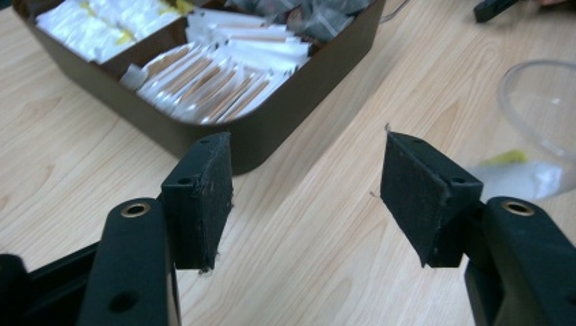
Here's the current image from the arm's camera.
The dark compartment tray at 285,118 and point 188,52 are nine centimetres apart.
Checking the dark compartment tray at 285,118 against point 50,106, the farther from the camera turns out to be point 50,106.
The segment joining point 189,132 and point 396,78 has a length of twenty-one centimetres.
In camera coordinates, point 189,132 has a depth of eighteen centimetres.
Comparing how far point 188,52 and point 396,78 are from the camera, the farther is point 396,78.
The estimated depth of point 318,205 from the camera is twenty-one centimetres.
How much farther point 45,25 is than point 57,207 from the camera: five centimetres.
